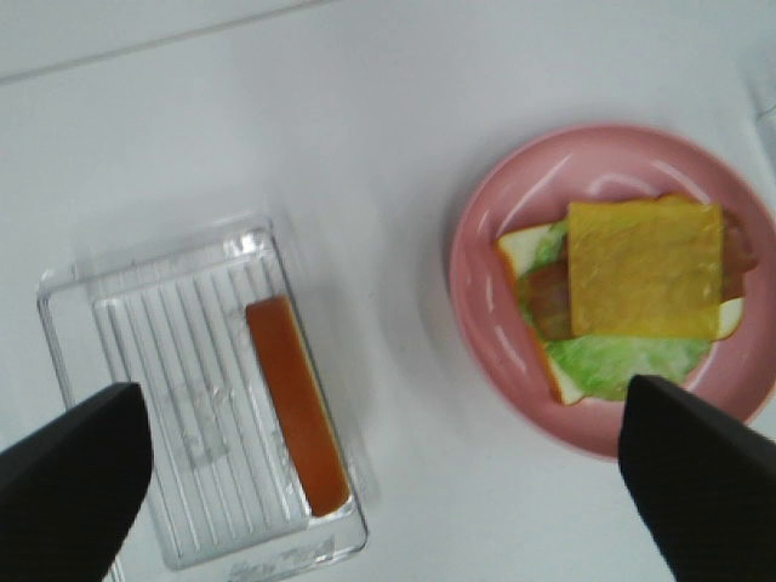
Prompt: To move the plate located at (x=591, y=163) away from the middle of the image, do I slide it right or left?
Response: right

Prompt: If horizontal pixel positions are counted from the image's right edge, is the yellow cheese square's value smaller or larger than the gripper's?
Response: smaller

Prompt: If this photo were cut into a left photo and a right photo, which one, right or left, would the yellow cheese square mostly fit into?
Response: right

